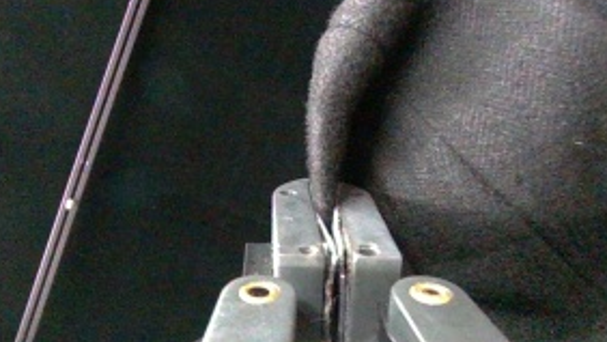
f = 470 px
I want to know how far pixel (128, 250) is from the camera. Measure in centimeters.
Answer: approximately 113.2cm
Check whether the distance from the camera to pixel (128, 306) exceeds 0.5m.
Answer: yes
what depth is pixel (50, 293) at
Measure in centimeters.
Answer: approximately 108.5cm
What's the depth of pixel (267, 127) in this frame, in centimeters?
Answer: approximately 119.6cm
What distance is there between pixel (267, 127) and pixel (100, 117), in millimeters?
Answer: approximately 402mm
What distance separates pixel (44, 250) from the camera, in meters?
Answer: approximately 1.056m
